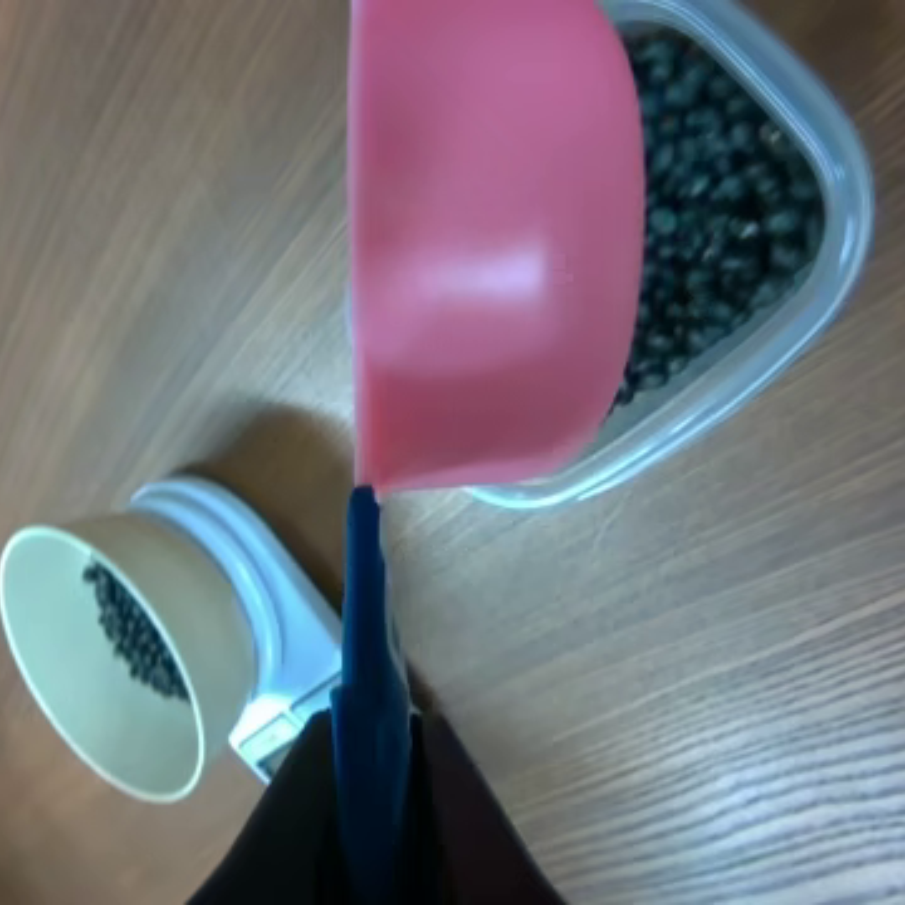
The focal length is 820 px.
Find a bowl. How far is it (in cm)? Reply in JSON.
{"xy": [149, 740], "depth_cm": 49.2}
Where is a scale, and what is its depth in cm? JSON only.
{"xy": [295, 624], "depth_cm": 45.4}
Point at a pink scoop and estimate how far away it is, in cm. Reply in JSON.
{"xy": [496, 129], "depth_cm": 10.4}
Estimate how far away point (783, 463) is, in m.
0.30
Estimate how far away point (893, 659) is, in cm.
30.2
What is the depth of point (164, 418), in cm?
49.6
